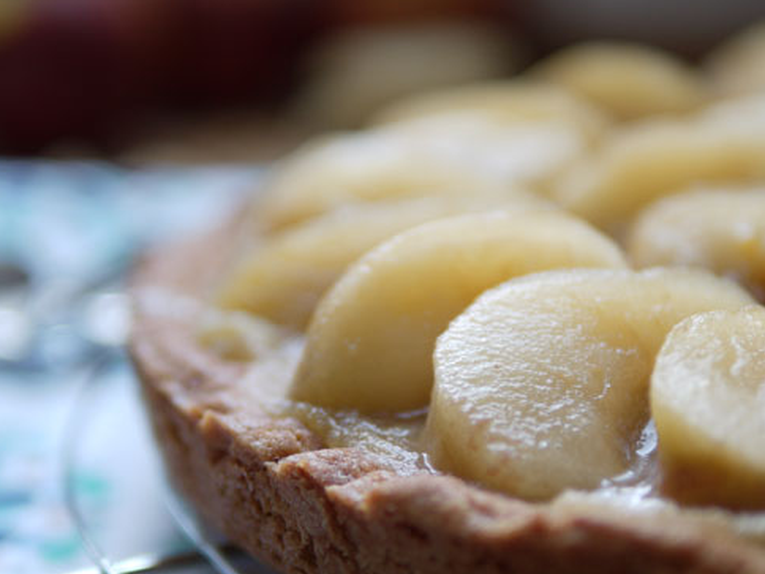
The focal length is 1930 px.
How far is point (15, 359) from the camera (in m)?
0.416
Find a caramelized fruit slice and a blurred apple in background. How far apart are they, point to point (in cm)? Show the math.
Caramelized fruit slice: pixel (425, 299), depth ~ 33.5 cm
Blurred apple in background: pixel (46, 49), depth ~ 56.9 cm
Difference across the image ~ 13.5 cm
Depth difference = 56.9 - 33.5 = 23.4 cm
Total distance = sqrt(difference across the image**2 + depth difference**2) = sqrt(13.5**2 + 23.4**2) = 27.0 cm
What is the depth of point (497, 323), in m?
0.323
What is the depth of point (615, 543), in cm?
30.1
